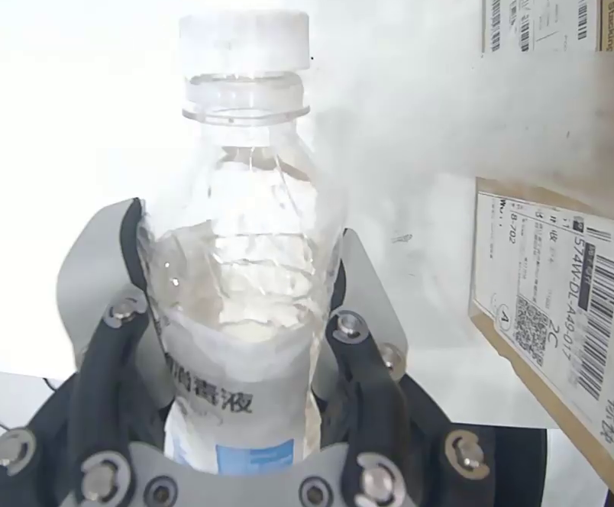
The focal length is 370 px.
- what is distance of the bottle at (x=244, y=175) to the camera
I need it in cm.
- Around 9 cm
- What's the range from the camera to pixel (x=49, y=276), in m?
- Around 0.28 m
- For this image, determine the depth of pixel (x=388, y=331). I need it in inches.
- Around 4 in
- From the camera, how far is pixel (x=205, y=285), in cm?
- Around 9 cm
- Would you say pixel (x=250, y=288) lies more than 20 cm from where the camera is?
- No
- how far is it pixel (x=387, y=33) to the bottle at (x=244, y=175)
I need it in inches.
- Around 7 in
